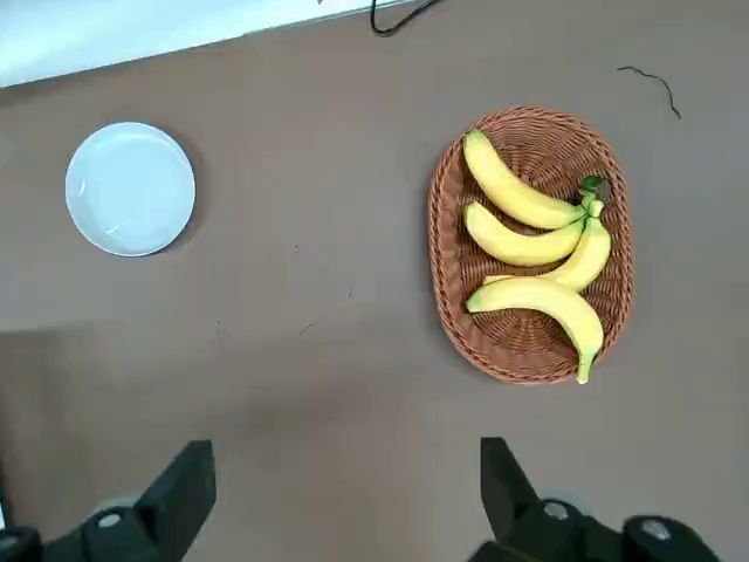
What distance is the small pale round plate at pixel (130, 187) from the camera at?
64 cm
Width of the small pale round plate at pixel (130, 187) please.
19 cm
